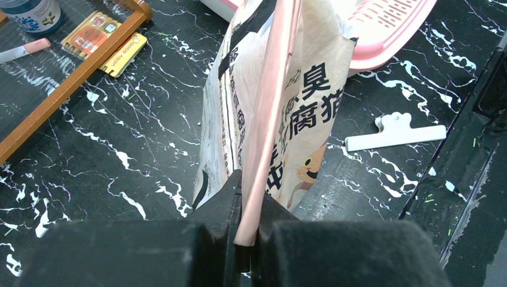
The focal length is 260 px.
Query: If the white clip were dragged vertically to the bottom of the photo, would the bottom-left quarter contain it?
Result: No.
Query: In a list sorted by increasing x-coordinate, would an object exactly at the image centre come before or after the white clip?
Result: Before.
